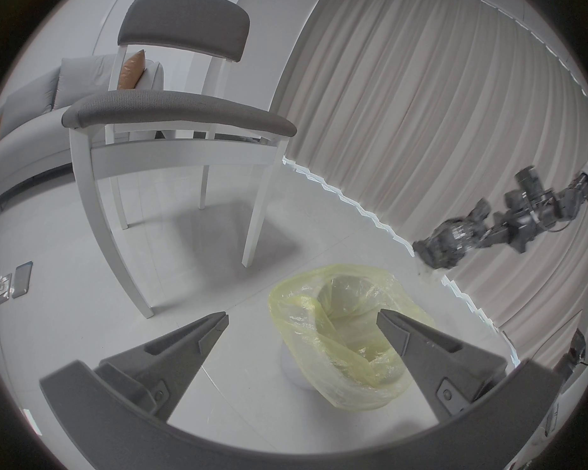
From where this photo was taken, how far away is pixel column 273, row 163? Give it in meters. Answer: About 0.336 meters.
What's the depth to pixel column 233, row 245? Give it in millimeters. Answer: About 590 millimeters.
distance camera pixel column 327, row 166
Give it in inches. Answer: About 62.0 inches.
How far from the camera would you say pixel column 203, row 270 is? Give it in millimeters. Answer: About 463 millimeters.
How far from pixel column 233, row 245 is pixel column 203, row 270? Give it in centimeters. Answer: About 15.6 centimeters.
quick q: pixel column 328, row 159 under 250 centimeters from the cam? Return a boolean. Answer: True
